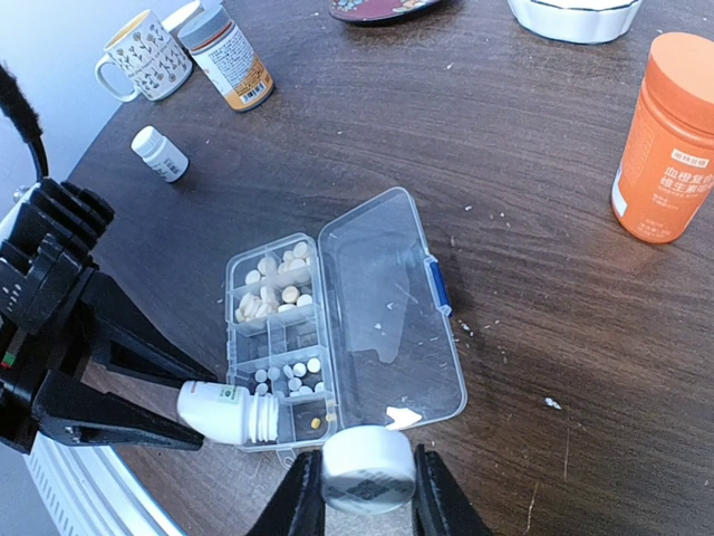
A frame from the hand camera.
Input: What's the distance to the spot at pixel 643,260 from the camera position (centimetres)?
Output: 17.4 centimetres
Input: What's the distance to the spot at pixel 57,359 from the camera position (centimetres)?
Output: 12.2 centimetres
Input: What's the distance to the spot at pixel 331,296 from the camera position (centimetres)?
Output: 22.2 centimetres
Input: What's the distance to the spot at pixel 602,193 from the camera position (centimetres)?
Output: 19.9 centimetres
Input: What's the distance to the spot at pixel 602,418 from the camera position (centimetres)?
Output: 15.0 centimetres
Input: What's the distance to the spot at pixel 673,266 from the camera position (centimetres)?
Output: 16.5 centimetres
